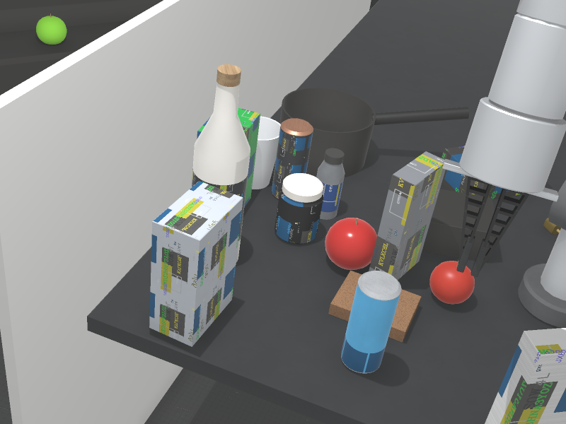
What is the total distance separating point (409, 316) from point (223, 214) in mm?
308

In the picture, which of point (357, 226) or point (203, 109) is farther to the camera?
point (203, 109)

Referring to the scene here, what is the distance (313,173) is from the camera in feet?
4.380

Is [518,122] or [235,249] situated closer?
[518,122]

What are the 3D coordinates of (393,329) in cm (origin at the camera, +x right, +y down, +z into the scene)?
(14.9, 15.9, 101.7)

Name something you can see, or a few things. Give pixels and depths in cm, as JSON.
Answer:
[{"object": "bottle", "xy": [331, 181], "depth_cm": 119.4}, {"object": "can", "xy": [370, 321], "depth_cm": 91.2}]

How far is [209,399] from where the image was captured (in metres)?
1.800

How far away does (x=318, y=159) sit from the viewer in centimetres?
131.6

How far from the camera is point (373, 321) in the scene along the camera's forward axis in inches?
35.89

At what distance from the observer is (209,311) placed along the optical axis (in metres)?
0.985

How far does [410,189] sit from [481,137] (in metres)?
0.351

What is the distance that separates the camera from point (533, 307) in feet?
3.586

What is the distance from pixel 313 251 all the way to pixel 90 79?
1.359 feet

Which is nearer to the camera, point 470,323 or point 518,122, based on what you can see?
point 518,122

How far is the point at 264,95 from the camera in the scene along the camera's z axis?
1.809 meters

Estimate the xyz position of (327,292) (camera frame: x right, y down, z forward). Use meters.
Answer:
(0.064, 0.116, 1.089)

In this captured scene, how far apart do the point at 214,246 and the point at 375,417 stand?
284 mm

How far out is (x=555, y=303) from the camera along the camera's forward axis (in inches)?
42.36
